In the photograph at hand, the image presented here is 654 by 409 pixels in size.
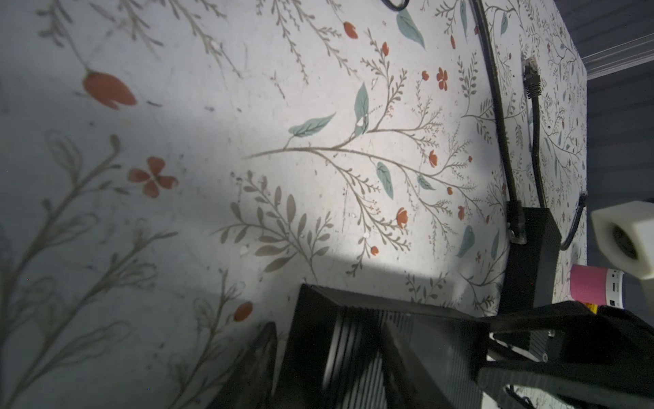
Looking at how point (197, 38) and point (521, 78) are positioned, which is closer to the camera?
point (197, 38)

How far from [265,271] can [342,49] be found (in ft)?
0.364

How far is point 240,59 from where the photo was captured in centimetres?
9.1

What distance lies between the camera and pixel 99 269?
0.068m

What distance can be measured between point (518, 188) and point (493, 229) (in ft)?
0.271

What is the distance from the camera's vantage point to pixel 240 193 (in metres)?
0.091

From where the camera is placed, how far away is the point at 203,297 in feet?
0.274

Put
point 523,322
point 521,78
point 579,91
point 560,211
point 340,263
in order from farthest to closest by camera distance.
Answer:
point 579,91 → point 560,211 → point 521,78 → point 523,322 → point 340,263

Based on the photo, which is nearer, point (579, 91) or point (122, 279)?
point (122, 279)

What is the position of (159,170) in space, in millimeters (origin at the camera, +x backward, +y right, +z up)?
(-76, -56, 10)

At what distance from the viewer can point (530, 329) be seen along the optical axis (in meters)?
0.166

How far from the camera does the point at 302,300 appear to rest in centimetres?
10.1

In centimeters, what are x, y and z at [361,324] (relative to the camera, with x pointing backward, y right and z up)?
(-9.0, 1.4, -4.4)

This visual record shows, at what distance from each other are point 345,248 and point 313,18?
108 mm

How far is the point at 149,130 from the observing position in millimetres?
75

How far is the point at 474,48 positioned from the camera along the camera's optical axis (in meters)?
0.209

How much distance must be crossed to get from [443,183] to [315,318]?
13.9 cm
